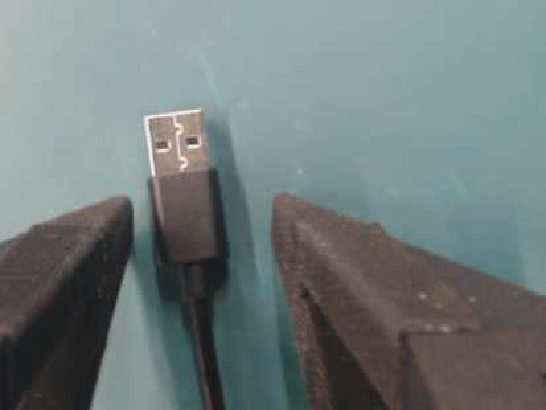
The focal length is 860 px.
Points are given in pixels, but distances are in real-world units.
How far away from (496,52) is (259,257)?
0.058 m

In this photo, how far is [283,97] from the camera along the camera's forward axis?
0.535 ft

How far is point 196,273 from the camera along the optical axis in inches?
6.58

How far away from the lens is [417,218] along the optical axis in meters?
0.158

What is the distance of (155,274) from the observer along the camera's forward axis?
0.173 metres

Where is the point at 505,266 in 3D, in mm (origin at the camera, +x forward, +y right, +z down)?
(155, 41, 11)

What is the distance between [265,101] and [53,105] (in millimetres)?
41

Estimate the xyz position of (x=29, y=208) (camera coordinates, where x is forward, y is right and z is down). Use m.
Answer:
(0.162, -0.047, 0.001)

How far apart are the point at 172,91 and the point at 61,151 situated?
24mm

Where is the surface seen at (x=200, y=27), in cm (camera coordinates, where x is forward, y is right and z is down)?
(16.6, -1.4, -3.4)

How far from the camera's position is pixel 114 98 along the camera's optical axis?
16.5 centimetres

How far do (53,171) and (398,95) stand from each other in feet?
0.219

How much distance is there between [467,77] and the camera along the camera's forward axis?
6.37 inches

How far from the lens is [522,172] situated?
0.158m

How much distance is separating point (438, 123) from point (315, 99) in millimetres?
23

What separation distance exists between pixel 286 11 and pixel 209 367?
0.231 ft

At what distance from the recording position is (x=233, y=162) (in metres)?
0.162

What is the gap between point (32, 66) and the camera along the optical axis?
167 mm
